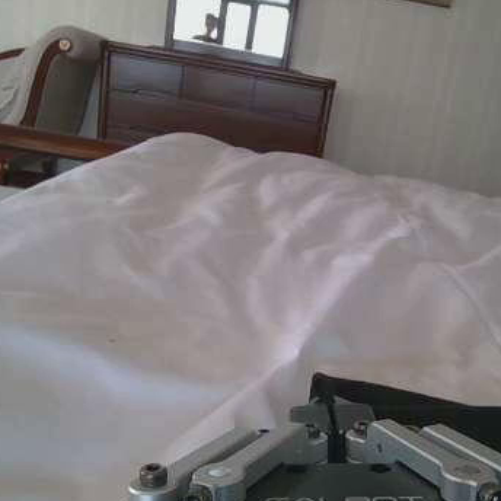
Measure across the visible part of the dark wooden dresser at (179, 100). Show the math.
Real size ≈ 113.0 cm
Edges: (100, 89), (327, 121)
Size in the image = sqrt((327 - 100)^2 + (121 - 89)^2) = 229 px
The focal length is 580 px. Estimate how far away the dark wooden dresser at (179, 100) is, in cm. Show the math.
Depth = focal length * real size / size in the image = 580 * 113.0 / 229 = 286.2 cm
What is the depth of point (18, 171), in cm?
307.8
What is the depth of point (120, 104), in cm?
283.4
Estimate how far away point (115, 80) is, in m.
2.80
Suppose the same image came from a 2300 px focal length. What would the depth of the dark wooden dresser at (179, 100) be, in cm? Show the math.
Depth = focal length * real size / size in the image = 2300 * 113.0 / 229 = 1134.9 cm
